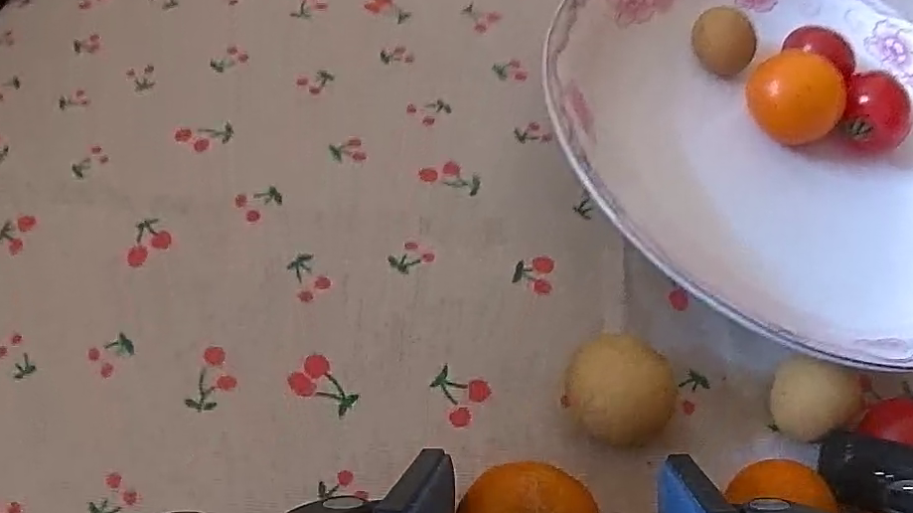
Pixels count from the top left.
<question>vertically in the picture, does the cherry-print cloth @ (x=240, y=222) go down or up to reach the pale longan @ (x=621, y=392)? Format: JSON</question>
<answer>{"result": "down"}</answer>
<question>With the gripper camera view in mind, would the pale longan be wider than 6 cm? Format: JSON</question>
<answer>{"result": false}</answer>
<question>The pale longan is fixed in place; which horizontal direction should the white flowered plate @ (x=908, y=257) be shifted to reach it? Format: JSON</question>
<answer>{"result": "left"}</answer>
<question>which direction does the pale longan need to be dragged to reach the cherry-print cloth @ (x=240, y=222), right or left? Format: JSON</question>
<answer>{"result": "left"}</answer>
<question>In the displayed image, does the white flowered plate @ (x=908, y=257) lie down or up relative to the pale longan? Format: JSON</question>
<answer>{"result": "up"}</answer>
